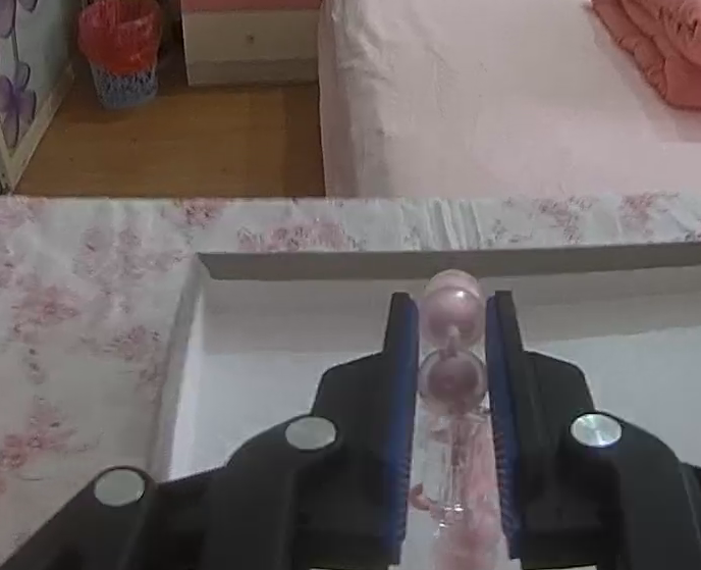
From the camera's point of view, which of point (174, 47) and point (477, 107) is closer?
point (477, 107)

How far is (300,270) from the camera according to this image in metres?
0.270

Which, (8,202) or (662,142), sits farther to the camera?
(662,142)

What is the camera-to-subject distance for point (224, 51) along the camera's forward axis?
5.942ft

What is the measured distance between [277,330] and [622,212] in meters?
0.211

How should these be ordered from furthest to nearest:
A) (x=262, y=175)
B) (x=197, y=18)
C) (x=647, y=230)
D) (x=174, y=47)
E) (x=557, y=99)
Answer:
(x=174, y=47) → (x=197, y=18) → (x=262, y=175) → (x=557, y=99) → (x=647, y=230)

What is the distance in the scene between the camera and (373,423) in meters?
0.083

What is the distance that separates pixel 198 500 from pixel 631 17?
1.423 m

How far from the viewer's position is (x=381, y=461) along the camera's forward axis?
7.7 cm

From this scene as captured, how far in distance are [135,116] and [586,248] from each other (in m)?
1.748

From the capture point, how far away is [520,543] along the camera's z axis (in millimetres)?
67

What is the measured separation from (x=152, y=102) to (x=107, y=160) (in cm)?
31.5

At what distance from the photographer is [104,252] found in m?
0.311

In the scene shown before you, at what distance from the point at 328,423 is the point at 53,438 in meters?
0.201

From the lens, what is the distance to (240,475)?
0.072 m

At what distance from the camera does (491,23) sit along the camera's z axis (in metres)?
1.253

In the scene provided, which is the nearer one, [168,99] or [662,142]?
[662,142]

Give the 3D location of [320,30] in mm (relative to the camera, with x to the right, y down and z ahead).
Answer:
(-99, -714, 1675)

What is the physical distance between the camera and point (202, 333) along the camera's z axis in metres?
0.263

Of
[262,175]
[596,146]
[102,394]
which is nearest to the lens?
[102,394]

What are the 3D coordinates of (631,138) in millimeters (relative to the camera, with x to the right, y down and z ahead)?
(475, -240, 966)

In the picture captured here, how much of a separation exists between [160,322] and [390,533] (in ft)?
0.760

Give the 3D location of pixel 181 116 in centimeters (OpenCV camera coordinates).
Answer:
(-51.3, -47.8, 177.7)
